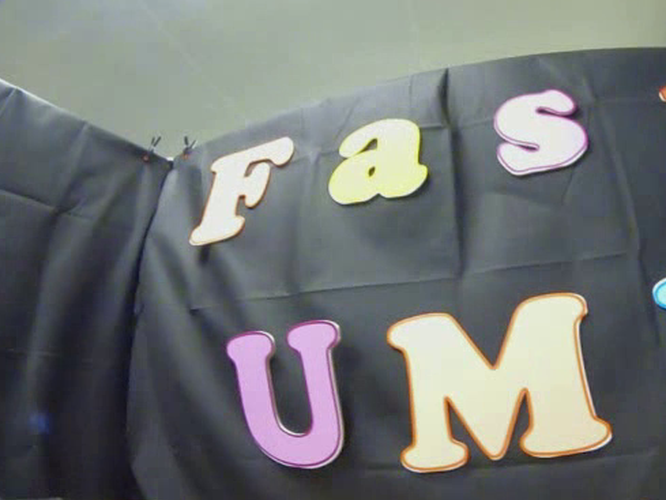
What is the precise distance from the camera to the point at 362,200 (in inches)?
35.14

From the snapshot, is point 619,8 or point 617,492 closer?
point 617,492

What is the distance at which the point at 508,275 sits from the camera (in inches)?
26.44

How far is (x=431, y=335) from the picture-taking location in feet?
2.244

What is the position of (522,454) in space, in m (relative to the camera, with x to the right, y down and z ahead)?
(0.263, 0.344, 0.530)

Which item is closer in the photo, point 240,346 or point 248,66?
point 240,346

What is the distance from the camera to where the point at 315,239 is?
907mm

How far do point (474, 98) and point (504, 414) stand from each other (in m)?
0.770

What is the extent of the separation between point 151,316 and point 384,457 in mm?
745

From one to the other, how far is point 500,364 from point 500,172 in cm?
42.0

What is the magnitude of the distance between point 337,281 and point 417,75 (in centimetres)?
64.2

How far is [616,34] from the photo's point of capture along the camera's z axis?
5.250 feet

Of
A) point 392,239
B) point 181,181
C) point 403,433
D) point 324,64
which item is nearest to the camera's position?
point 403,433

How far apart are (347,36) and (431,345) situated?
188.5 centimetres

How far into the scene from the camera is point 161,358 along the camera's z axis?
1.003m

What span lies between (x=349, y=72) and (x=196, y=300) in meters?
1.723

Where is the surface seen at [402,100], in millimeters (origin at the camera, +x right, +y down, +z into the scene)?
(137, -417, 1011)

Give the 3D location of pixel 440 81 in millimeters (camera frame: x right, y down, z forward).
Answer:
(222, -480, 991)

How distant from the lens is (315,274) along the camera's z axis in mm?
859

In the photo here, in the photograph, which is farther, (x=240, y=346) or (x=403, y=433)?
(x=240, y=346)

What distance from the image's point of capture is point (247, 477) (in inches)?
30.24

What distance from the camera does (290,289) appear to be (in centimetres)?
87.1

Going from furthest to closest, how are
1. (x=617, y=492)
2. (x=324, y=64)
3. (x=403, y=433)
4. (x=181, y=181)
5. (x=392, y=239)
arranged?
(x=324, y=64) → (x=181, y=181) → (x=392, y=239) → (x=403, y=433) → (x=617, y=492)
